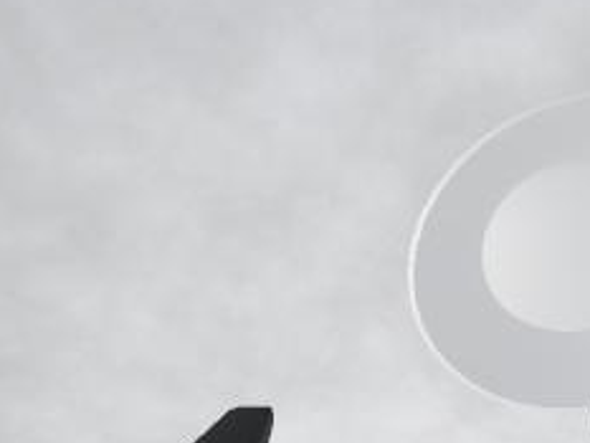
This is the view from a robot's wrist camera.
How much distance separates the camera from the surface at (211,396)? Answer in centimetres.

43.4

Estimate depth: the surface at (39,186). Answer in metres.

0.379

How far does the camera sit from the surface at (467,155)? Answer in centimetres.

32.6

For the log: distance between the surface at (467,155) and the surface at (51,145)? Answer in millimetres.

197

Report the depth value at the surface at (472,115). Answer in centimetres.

34.3

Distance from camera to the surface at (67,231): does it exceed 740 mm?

No.

